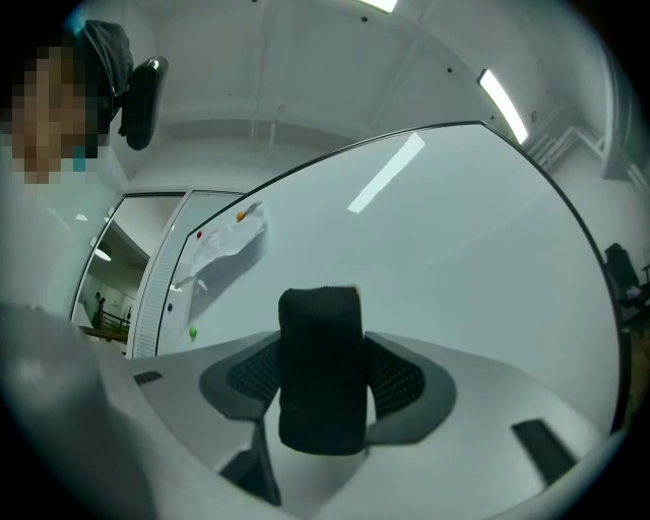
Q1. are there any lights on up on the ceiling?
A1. yes, there are

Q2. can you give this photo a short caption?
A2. a gripper holds a dark block up in front of a big board in a bright room.

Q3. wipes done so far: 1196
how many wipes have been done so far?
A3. 1196 wipes have been done so far.

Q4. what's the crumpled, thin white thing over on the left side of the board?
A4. it looks like a sheet of paper.

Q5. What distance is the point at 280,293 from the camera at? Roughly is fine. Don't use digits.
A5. twenty-three centimetres

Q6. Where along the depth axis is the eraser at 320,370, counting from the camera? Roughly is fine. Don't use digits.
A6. eight centimetres

